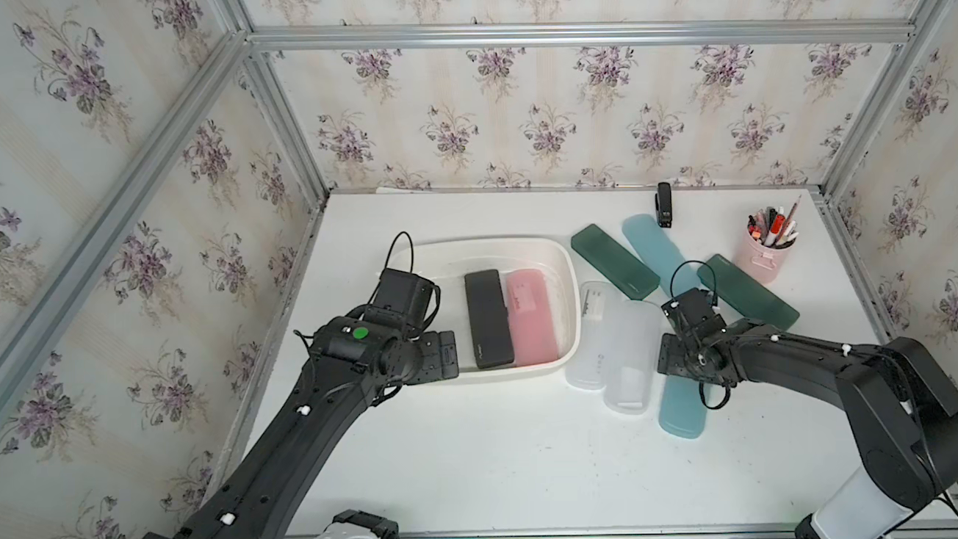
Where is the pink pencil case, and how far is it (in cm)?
(532, 327), 100.4 cm
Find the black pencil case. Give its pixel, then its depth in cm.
(491, 338), 96.4 cm
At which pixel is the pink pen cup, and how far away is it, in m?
(770, 234), 1.016 m
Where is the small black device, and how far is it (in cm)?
(664, 200), 116.9 cm
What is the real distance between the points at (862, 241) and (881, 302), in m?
0.150
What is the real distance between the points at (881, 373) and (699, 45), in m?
0.713
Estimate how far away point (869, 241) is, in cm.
115.5
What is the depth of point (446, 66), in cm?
103.7
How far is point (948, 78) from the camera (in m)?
0.931
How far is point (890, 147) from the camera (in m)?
1.087
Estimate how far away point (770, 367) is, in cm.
61.6
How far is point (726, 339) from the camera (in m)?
0.688
